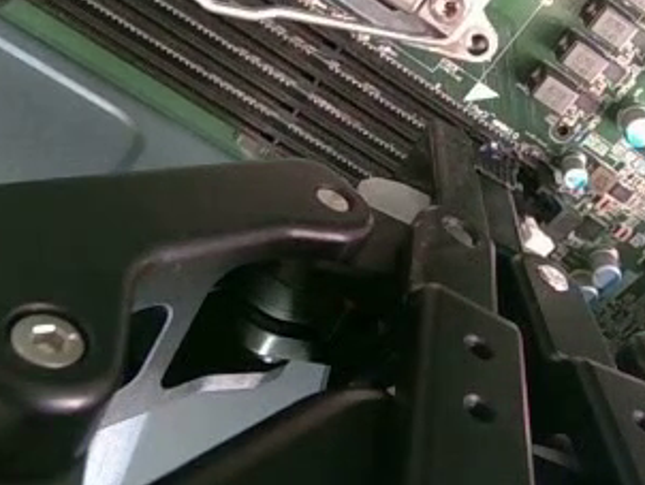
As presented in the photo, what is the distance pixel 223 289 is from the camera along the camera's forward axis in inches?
4.34

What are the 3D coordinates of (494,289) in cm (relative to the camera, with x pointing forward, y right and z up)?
(11.4, 2.3, -0.6)

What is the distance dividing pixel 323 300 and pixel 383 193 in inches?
1.13

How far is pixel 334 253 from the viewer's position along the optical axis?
109mm

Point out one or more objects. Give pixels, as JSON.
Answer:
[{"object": "thin wire locking lever", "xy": [302, 18]}]

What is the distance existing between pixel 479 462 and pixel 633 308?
181 mm

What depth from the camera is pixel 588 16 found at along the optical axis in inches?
7.58

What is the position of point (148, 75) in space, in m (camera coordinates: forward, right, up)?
(0.217, -0.044, 0.042)

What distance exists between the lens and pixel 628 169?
0.708 feet

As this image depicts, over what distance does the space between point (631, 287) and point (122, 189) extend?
0.589 ft

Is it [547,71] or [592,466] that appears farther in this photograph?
[547,71]

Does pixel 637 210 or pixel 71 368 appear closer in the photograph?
pixel 71 368

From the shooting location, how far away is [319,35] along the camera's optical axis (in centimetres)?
20.5

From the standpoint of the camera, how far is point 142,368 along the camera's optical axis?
95mm

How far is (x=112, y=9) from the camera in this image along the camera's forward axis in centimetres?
20.8

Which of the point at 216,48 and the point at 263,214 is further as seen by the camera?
the point at 216,48

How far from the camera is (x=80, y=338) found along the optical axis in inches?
2.99

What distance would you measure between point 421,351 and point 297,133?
139 millimetres
